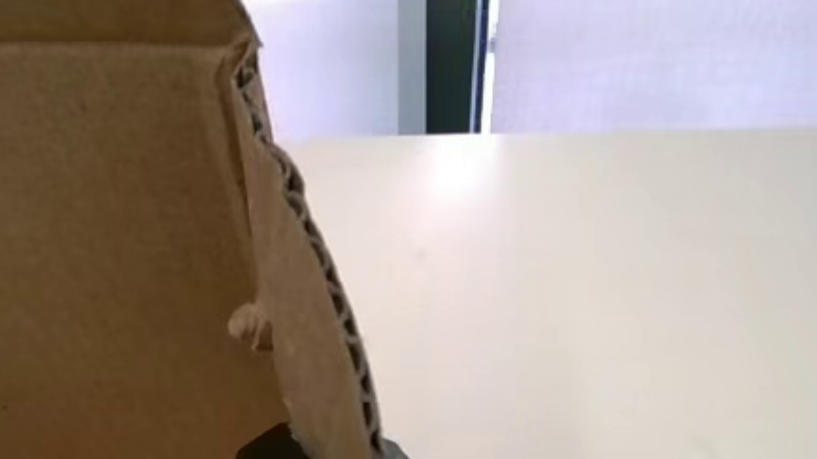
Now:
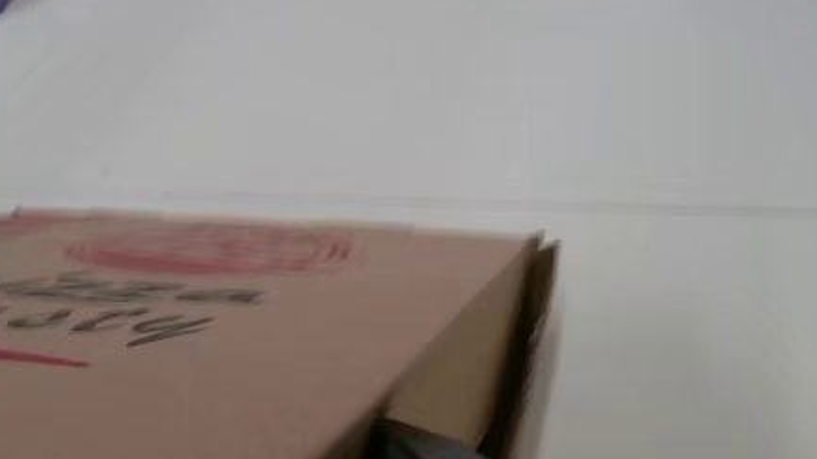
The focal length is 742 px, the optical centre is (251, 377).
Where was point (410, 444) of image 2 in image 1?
on the gripper
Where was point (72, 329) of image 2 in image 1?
out of view
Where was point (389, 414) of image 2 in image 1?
on the gripper
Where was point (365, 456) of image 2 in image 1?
on the gripper
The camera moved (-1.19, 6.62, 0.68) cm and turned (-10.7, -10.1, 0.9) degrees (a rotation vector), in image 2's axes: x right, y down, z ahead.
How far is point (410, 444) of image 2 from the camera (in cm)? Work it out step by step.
Match in image 1: it moves with the camera, so can't triangulate
Estimated depth: about 8.1 cm
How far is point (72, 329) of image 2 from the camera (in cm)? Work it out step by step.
Match in image 1: out of view, so can't triangulate
Estimated depth: about 11.8 cm
